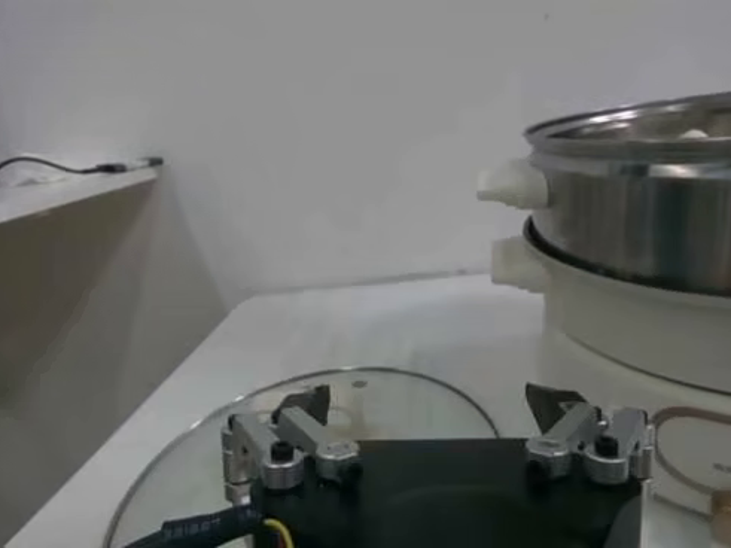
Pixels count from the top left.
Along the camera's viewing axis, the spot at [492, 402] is 41.5 centimeters out.
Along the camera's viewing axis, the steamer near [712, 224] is 21.4 centimeters out.
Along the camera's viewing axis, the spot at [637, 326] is 26.1 centimeters out.
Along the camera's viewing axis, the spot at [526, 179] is 30.9 centimeters out.
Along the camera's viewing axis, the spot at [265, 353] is 58.6 centimeters out.
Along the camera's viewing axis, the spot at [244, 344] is 62.0 centimeters out.
